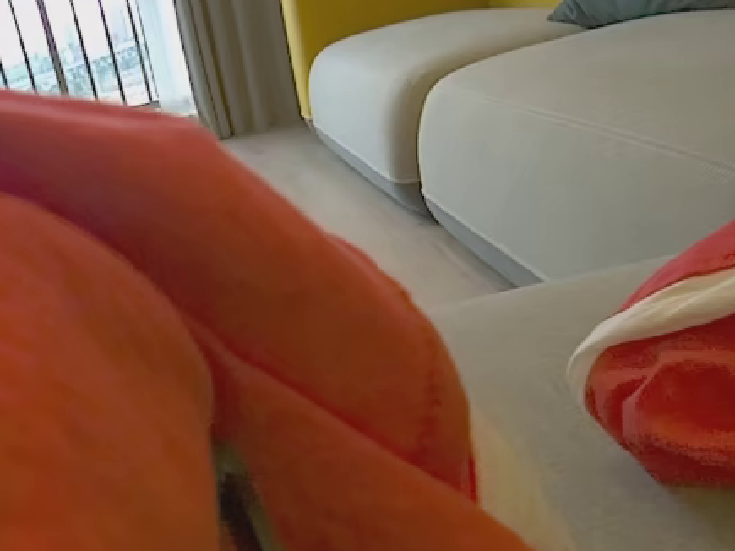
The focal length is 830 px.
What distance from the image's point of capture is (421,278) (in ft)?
5.20

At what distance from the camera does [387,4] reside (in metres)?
2.77

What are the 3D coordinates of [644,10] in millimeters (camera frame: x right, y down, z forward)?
(475, -467, 1673)

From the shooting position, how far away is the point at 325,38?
9.205 feet

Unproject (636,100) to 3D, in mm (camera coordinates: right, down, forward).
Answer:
(304, -203, 1099)

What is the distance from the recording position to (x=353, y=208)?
209.6 centimetres

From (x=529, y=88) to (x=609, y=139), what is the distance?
0.30 m

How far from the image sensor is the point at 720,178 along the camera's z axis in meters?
0.87

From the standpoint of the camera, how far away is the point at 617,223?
3.413 feet

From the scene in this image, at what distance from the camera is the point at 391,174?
74.84 inches

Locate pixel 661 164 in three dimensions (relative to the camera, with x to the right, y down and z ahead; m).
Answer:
(0.289, -0.110, 0.952)

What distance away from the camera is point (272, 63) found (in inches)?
137.98

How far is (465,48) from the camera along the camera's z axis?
182.0 centimetres
